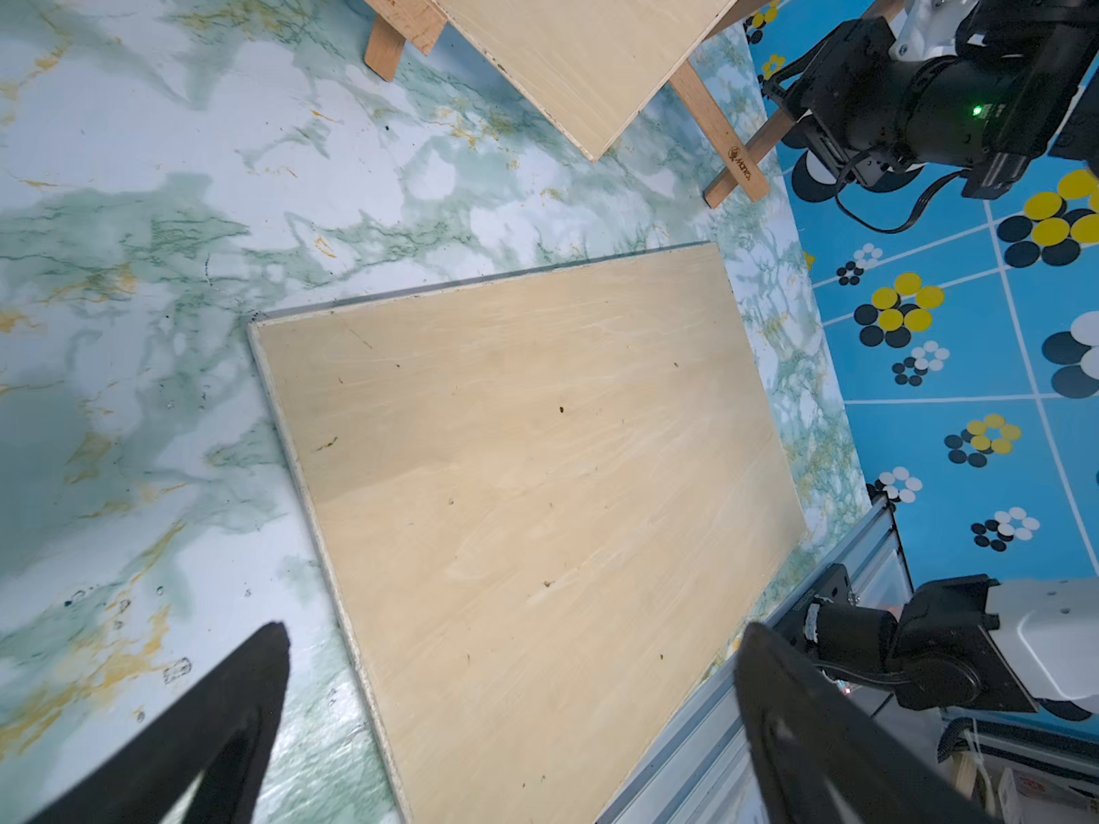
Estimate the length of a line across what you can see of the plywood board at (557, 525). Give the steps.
True span ≈ 29.9 cm
Edges: (483, 284), (633, 767)
Apparent span = √((633 − 483)² + (767 − 284)²) = 506 px
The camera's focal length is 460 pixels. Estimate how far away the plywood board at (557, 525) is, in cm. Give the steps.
Distance = focal length × true span / apparent span = 460 × 29.9 / 506 = 27.2 cm
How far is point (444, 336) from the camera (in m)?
0.27
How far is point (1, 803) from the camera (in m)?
0.14
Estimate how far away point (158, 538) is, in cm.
17.7
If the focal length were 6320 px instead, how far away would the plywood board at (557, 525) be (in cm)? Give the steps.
Distance = focal length × true span / apparent span = 6320 × 29.9 / 506 = 373.5 cm
